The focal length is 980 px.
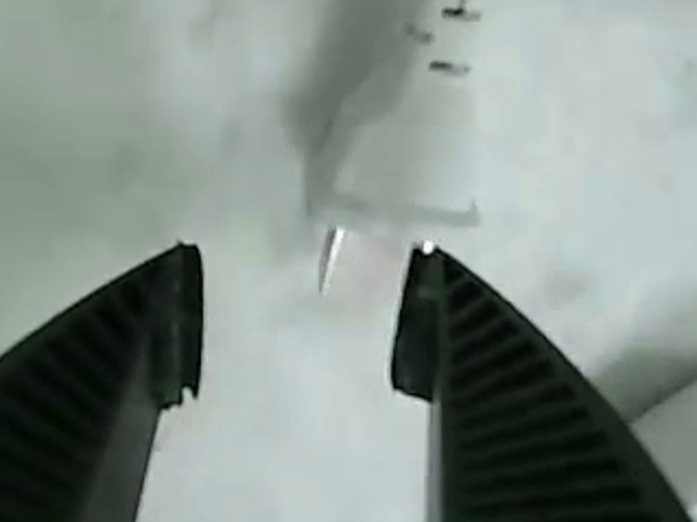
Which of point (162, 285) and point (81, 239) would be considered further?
point (81, 239)

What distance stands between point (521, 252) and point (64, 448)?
0.269ft

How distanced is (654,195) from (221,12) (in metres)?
0.069

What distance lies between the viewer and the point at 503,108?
0.459ft

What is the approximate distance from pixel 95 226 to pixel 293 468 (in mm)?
57

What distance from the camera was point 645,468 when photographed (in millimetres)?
95

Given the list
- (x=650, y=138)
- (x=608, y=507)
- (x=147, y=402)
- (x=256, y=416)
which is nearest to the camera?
(x=608, y=507)

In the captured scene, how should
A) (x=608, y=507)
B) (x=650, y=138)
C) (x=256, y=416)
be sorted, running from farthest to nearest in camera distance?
(x=256, y=416)
(x=650, y=138)
(x=608, y=507)

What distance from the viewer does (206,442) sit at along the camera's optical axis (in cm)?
16.9

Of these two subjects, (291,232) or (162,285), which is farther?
(291,232)

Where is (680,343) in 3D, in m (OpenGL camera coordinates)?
(0.052, -0.013, -0.164)

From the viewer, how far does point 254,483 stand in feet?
0.573

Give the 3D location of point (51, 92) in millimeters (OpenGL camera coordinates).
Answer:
(-42, 23, -134)

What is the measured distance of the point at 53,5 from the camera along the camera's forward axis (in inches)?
5.03

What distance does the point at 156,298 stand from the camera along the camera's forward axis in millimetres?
116

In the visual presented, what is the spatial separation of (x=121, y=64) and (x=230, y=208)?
2.7 cm

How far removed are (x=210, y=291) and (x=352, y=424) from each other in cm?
3.5

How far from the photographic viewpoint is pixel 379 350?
0.529 ft

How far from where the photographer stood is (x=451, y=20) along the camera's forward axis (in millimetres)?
120

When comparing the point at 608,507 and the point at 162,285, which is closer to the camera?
the point at 608,507

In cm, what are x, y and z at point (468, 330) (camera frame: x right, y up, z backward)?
(1.3, -0.8, -11.4)

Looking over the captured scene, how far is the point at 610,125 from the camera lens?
0.142 m
